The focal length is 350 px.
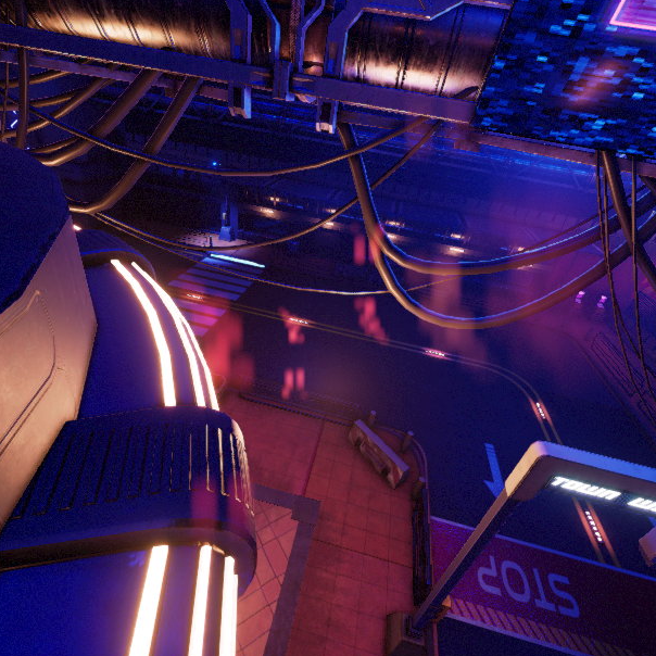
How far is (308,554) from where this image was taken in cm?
988

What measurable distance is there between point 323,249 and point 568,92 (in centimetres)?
2639

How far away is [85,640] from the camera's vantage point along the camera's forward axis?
93cm

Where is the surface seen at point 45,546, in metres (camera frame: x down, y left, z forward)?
(0.64, 0.83, 1.02)

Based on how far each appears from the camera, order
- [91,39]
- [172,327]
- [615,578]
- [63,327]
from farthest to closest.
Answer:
1. [615,578]
2. [91,39]
3. [172,327]
4. [63,327]

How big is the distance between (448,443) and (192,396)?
14.4 metres

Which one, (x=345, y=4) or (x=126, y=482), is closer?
(x=126, y=482)

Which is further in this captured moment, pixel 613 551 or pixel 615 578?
pixel 613 551

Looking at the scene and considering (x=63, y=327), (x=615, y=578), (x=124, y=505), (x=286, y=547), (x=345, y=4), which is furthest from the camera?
(x=615, y=578)

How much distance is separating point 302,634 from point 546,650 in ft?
20.7

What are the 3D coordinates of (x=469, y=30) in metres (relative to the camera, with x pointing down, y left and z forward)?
(-3.23, -1.54, 3.74)

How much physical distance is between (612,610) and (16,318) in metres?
15.1

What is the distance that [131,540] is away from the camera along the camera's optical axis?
3.62ft

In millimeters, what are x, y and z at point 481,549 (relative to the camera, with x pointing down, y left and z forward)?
(3735, -2598, 5946)

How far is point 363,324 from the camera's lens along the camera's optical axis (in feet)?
69.6

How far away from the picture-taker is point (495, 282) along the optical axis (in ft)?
90.9

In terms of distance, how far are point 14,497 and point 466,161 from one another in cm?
2611

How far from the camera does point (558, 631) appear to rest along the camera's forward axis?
943 cm

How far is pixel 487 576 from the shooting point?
10.3 m

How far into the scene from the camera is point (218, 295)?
21463 millimetres

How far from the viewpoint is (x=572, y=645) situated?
30.2 ft

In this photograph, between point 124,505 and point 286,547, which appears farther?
point 286,547

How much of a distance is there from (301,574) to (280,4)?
11687 mm
